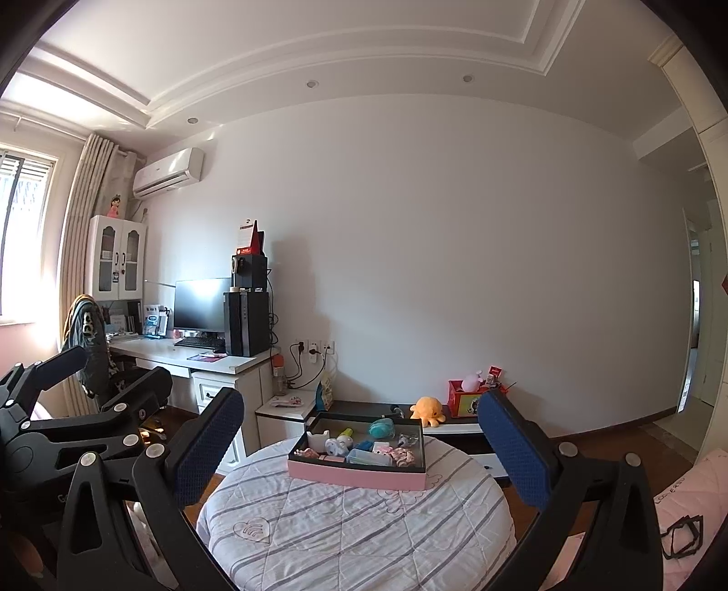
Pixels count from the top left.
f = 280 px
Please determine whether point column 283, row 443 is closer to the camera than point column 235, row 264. Yep
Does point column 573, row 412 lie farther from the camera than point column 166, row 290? Nope
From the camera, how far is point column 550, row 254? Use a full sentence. Looking through the camera, point column 550, row 254 is about 1.5 meters away.
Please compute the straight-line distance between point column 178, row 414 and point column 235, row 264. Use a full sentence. The distance separating point column 178, row 414 and point column 235, row 264 is roughly 1.6 meters.
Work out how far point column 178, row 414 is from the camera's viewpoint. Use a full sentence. Looking through the camera, point column 178, row 414 is about 2.0 meters away.
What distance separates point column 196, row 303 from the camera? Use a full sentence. The distance from the camera to point column 196, row 303 comes out to 1.7 meters.
